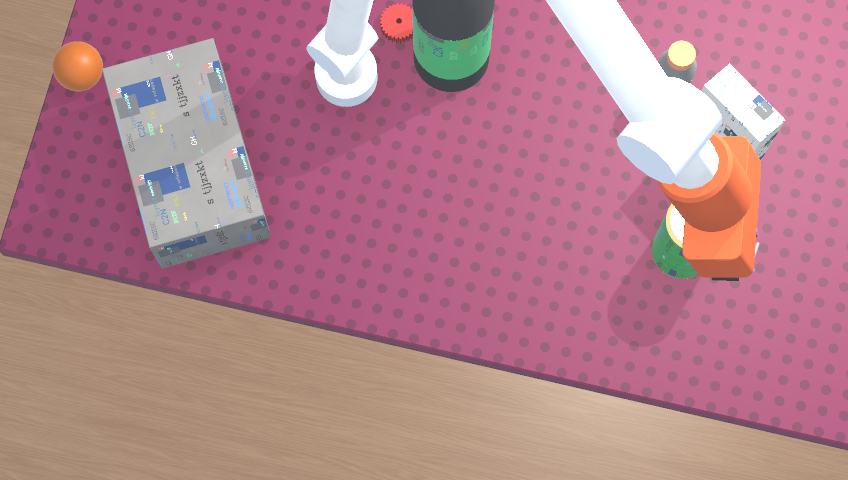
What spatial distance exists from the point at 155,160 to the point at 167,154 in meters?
0.014

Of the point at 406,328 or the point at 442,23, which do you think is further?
the point at 406,328

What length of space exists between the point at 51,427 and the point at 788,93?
1391 mm

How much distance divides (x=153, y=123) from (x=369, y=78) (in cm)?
25.1

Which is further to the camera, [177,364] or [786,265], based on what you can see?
[177,364]

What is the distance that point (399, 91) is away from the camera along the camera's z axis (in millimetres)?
1947

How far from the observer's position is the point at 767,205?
1909mm

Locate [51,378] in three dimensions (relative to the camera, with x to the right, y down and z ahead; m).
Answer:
(-0.613, 0.228, 2.775)

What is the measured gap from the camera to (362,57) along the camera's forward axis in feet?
6.073

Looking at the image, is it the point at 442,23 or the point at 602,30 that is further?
the point at 442,23

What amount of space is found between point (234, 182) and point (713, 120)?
0.715 metres

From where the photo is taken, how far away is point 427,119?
1.938 m

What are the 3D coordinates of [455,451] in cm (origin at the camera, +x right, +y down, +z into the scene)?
(5.1, 34.4, 274.2)

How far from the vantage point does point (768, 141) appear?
5.888ft

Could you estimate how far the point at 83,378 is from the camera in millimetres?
2775

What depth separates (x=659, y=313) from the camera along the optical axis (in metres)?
1.876

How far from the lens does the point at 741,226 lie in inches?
53.82
